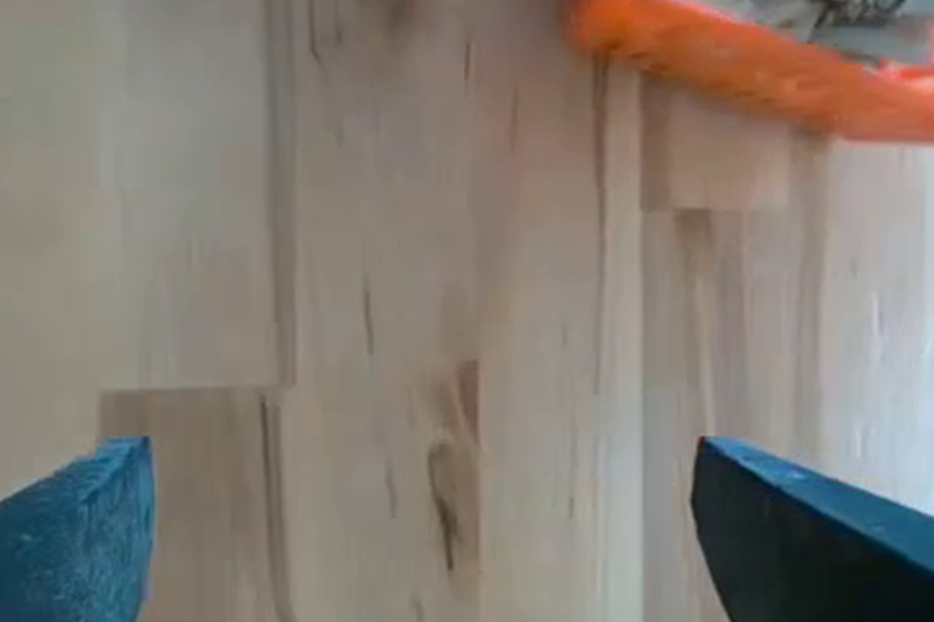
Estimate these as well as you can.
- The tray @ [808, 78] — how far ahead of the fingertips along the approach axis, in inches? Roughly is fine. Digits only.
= 3
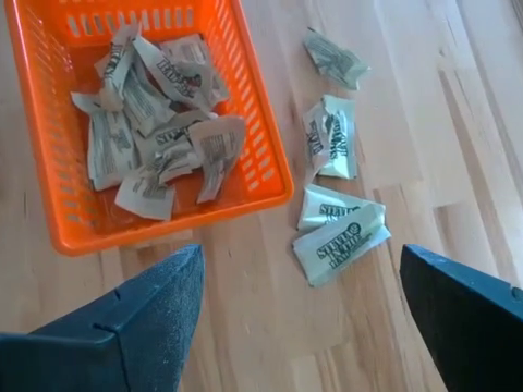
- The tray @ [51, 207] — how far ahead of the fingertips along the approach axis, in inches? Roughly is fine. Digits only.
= 2
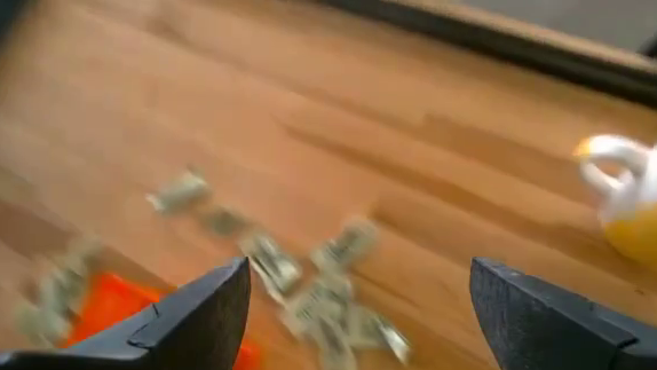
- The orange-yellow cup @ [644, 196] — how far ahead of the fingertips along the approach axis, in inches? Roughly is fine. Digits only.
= 4
